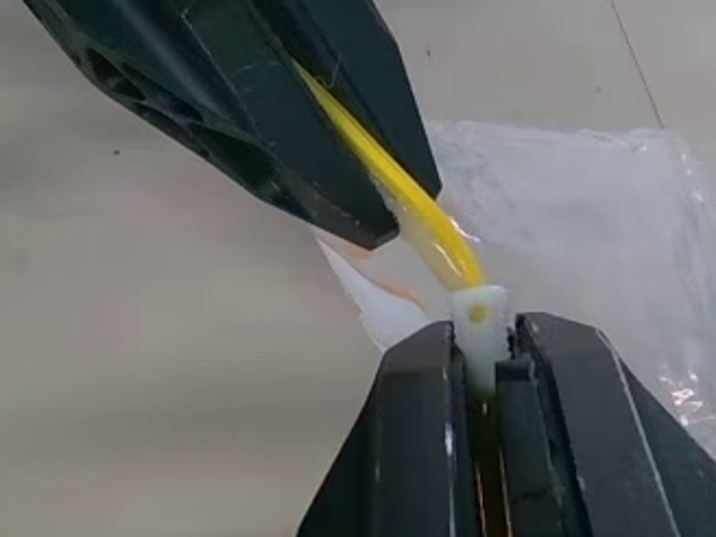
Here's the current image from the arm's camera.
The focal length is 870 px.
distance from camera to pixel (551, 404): 7 cm
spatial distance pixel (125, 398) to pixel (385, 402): 11 cm
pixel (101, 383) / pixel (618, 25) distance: 20 cm
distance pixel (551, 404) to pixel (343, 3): 6 cm
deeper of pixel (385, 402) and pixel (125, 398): pixel (125, 398)
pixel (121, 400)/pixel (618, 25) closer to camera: pixel (121, 400)
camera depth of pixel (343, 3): 10 cm
